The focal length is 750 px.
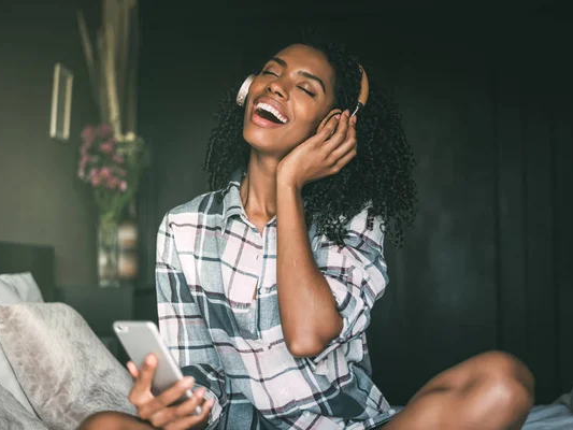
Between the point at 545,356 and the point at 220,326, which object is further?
the point at 545,356

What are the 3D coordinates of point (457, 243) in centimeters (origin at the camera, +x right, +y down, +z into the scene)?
(92, 15, 399)

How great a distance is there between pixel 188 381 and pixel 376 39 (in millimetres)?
3273

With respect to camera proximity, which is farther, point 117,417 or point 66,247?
point 66,247

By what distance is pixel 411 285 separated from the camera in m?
4.00

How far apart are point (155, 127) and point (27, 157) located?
4.69 ft

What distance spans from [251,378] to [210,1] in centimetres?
298

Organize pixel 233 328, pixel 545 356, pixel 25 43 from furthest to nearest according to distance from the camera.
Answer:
pixel 545 356, pixel 25 43, pixel 233 328

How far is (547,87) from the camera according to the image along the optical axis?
398 cm

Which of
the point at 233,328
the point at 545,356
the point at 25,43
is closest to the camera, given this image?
the point at 233,328

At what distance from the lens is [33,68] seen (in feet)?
9.59

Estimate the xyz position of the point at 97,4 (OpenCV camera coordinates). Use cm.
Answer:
(-97, -108, 384)

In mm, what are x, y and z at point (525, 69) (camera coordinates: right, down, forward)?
(1281, -782, 3996)

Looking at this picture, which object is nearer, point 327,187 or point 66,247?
point 327,187

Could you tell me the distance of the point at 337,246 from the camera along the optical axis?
1.63m

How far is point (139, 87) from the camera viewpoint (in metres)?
4.26

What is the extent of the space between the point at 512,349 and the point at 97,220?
2.26 m

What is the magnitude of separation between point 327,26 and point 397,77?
1.59ft

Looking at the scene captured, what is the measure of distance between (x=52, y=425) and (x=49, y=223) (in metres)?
1.53

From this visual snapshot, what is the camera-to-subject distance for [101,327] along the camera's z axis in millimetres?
3087

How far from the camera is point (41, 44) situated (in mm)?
3018

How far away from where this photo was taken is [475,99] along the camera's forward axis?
4.02 metres

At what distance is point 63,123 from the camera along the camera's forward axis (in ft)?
10.8
